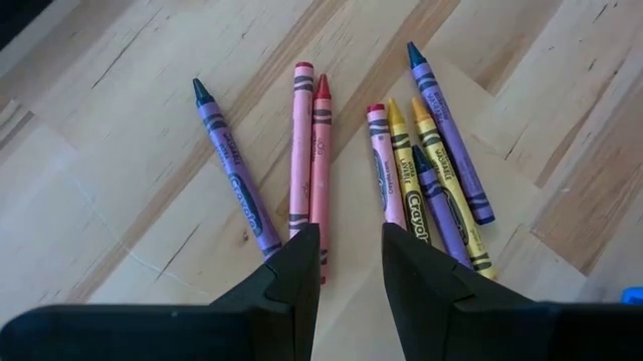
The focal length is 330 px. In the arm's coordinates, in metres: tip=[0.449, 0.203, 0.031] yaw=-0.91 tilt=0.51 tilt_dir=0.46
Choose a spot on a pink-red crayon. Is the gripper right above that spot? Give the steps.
Pink-red crayon: at (323, 104)
Going straight down, the gripper lands at: (337, 238)
Gap right in the picture ≈ -0.008 m
Gap up in the picture ≈ 0.058 m
Picture right, in the arm's axes = (cos(yaw), sin(yaw)) = (cos(-0.91), sin(-0.91)) = (0.614, -0.790)
Picture up, in the arm's axes = (-sin(yaw), cos(yaw)) = (0.790, 0.614)
Move = gap right · picture right + gap up · picture up = -0.008 · (0.614, -0.790) + 0.058 · (0.790, 0.614) = (0.041, 0.042) m
Target = tip + move = (0.449, 0.203) + (0.041, 0.042) = (0.490, 0.245) m
Length of the move = √(0.041² + 0.042²) = 0.059 m
Lined up (within 0.02 m)? 0.059 ≥ 0.02, so no
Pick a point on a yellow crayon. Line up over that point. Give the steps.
Yellow crayon: at (427, 130)
Going straight down, the gripper lands at: (337, 238)
Gap right in the picture ≈ 0.040 m
Gap up in the picture ≈ 0.049 m
Picture right, in the arm's axes = (cos(yaw), sin(yaw)) = (cos(-0.91), sin(-0.91)) = (0.614, -0.790)
Picture up, in the arm's axes = (-sin(yaw), cos(yaw)) = (0.790, 0.614)
Move = gap right · picture right + gap up · picture up = 0.040 · (0.614, -0.790) + 0.049 · (0.790, 0.614) = (0.063, -0.002) m
Target = tip + move = (0.449, 0.203) + (0.063, -0.002) = (0.512, 0.201) m
Length of the move = √(0.063² + (-0.002)²) = 0.063 m
Lined up already (within 0.02 m)? 0.063 ≥ 0.02, so no
